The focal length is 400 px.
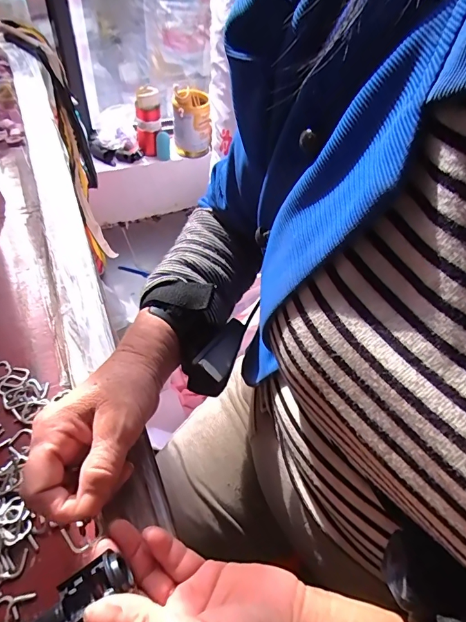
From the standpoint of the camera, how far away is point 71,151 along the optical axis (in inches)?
33.18

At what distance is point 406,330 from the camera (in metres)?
0.167

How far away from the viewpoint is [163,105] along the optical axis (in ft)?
4.527

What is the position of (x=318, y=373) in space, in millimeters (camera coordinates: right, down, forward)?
(42, 30, 196)

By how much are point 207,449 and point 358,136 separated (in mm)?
316

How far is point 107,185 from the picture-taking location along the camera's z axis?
4.368 feet

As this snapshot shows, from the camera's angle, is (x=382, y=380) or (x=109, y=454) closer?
(x=382, y=380)

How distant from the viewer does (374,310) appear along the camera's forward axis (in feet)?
0.582

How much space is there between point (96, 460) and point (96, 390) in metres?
0.042

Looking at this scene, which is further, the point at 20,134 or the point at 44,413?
the point at 20,134

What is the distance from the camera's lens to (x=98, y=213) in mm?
1391

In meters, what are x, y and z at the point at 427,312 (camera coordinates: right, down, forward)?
(0.078, 0.001, 0.160)

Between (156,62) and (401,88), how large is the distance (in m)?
1.483

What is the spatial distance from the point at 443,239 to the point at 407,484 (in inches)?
4.10

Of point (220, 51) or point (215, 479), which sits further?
point (220, 51)

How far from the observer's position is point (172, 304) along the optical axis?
0.303 metres

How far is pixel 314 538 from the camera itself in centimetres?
29.9

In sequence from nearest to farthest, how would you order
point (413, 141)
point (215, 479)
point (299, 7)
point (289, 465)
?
point (413, 141), point (299, 7), point (289, 465), point (215, 479)

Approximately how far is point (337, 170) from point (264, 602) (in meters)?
0.214

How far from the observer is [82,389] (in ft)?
0.820

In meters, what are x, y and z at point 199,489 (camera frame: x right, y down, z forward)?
(-0.031, 0.167, 0.376)

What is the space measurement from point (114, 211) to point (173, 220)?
22.8 centimetres

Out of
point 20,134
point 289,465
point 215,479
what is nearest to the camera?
point 289,465
